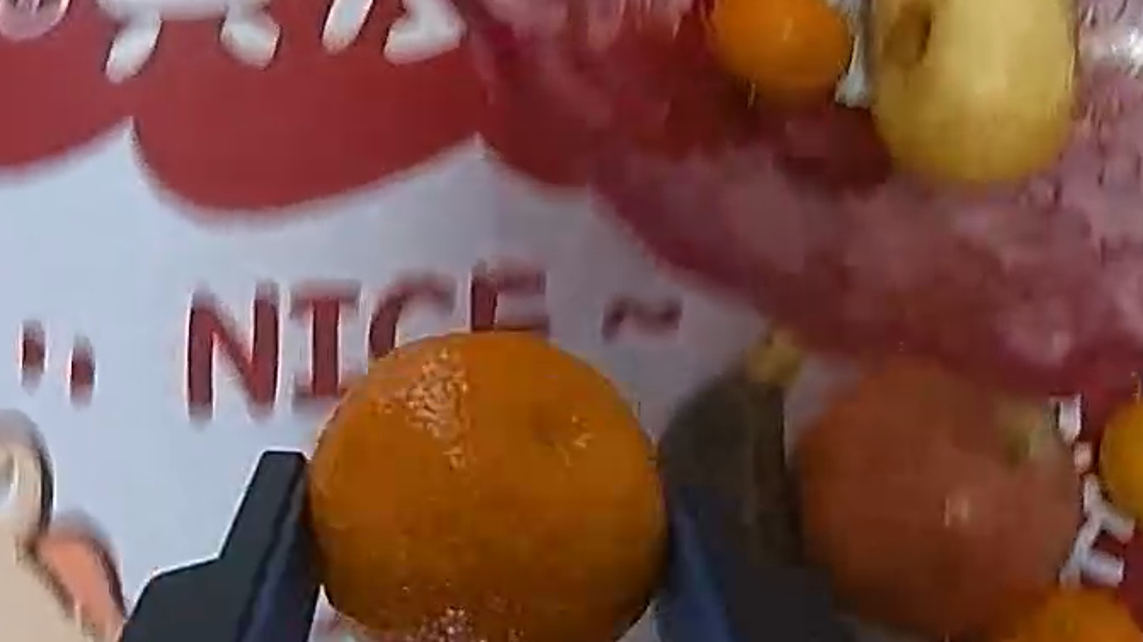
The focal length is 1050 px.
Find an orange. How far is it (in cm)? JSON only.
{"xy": [486, 511], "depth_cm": 9.9}
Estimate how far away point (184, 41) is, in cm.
29.5
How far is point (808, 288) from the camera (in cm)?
20.1
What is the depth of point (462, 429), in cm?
10.2
